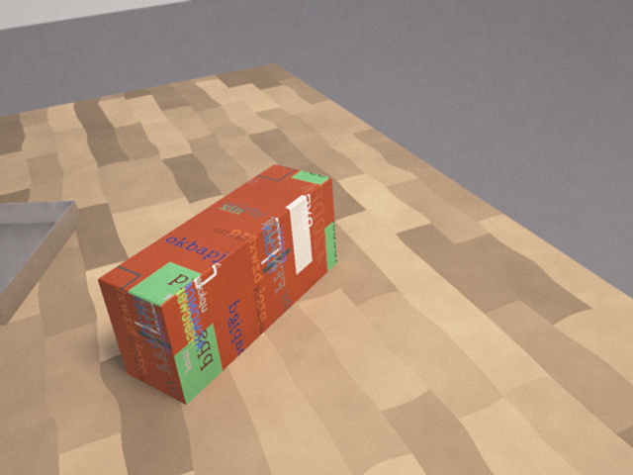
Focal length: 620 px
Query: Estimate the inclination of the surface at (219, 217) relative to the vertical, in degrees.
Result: 90
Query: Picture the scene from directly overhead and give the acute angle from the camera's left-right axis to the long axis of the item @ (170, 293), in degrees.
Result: 56
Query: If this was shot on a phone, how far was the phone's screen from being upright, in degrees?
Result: 32
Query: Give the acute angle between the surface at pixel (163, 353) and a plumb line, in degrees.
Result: 0
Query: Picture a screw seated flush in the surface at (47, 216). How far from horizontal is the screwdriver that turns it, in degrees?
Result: 0
